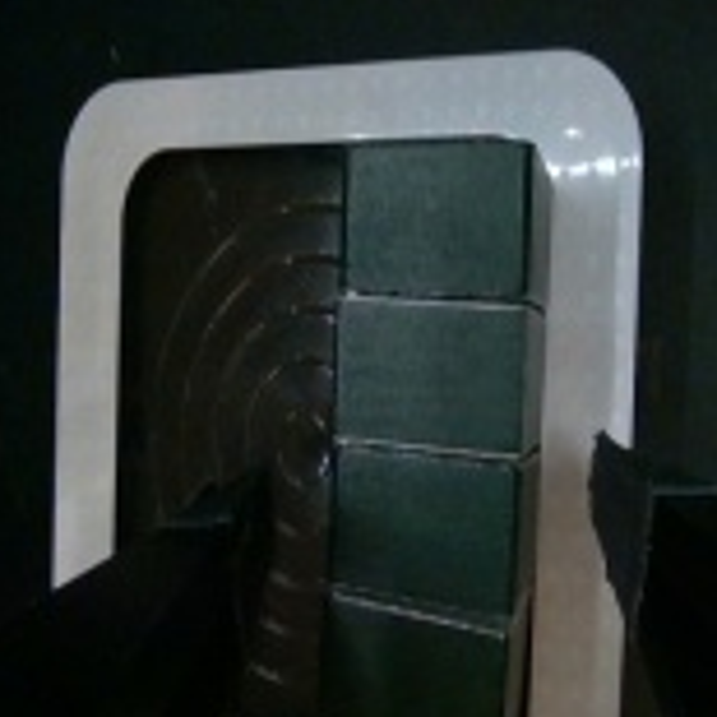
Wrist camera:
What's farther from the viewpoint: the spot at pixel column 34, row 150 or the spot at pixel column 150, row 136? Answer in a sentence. The farther one is the spot at pixel column 34, row 150.
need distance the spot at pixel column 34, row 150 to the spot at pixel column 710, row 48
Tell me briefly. Around 20.7 centimetres, point to point.
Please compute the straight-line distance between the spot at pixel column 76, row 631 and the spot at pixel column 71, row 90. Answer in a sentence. They're about 18.6 centimetres apart.
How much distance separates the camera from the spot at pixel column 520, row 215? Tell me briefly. Maybe 14.5 centimetres.
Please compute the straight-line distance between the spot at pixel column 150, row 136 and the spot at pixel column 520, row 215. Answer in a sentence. My estimate is 11.1 centimetres.
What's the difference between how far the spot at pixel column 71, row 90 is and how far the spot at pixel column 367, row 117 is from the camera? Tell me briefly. 6.1 centimetres.
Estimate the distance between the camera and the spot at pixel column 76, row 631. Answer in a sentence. It's roughly 8.9 centimetres from the lens.
